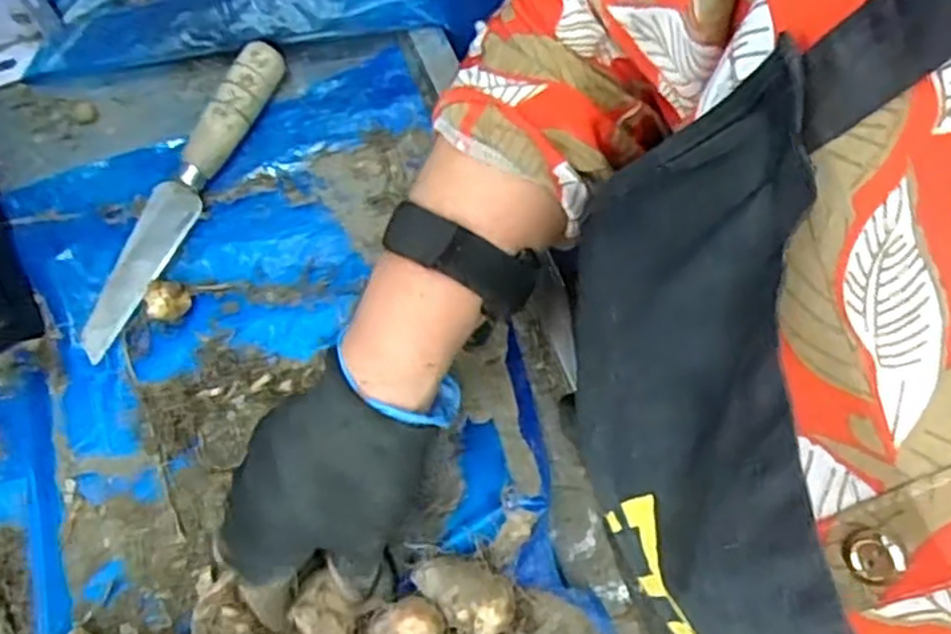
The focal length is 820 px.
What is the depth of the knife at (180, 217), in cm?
47.1
